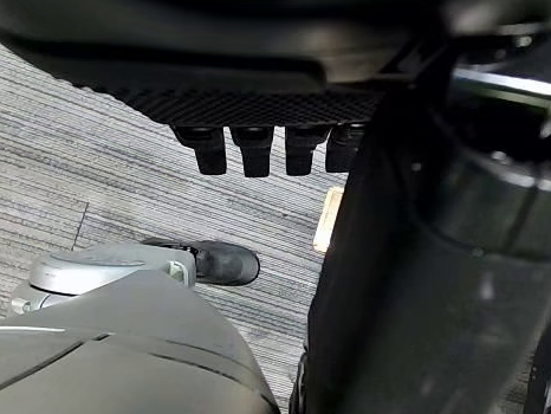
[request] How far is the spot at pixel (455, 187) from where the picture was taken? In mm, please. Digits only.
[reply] 42
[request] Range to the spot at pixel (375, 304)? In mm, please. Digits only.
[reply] 53
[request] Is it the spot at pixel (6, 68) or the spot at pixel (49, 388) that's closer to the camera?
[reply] spot at pixel (49, 388)
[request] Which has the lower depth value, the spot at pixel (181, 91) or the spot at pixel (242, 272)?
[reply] spot at pixel (181, 91)
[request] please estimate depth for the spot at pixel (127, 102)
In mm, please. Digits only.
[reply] 75
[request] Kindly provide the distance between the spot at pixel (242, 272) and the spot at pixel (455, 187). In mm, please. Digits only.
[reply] 536
